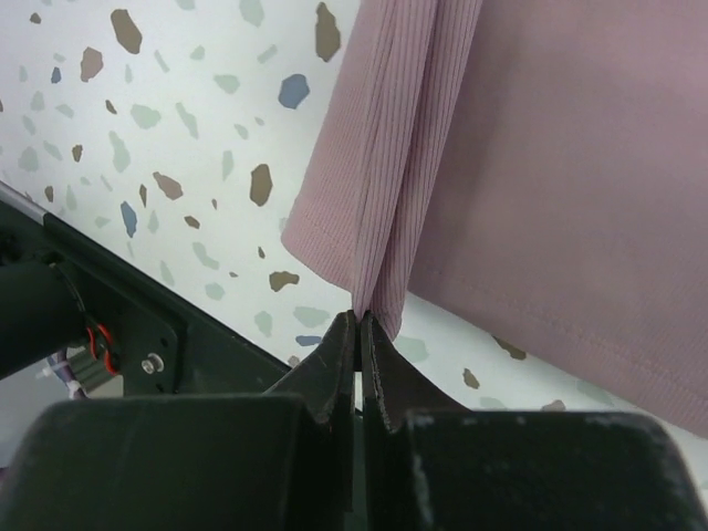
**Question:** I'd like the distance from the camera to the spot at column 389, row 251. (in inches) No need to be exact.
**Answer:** 6 inches

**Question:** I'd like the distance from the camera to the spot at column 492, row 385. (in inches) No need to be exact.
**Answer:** 7 inches

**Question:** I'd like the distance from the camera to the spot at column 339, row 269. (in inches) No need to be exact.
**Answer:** 6 inches

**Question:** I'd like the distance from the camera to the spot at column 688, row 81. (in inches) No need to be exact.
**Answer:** 5 inches

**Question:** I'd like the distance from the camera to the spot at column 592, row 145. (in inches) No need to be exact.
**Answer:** 5 inches

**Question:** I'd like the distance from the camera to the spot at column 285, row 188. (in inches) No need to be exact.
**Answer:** 8 inches

